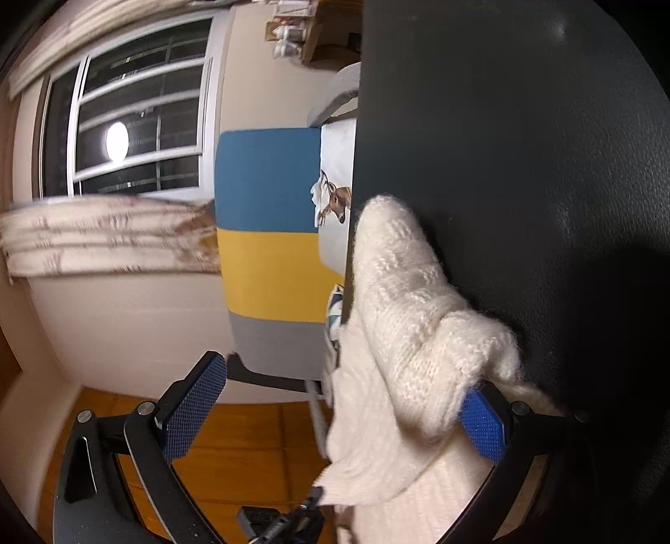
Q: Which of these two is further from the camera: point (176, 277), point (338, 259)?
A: point (176, 277)
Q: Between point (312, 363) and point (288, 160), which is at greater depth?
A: point (312, 363)
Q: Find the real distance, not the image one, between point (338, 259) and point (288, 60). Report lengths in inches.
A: ~37.9 inches
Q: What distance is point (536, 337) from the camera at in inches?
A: ~2.9 inches
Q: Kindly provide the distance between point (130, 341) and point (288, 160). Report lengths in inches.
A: ~61.2 inches
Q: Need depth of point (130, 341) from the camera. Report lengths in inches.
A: ~51.8 inches
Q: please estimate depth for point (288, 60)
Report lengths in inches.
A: ~33.0 inches
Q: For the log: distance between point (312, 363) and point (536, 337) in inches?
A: ~46.5 inches
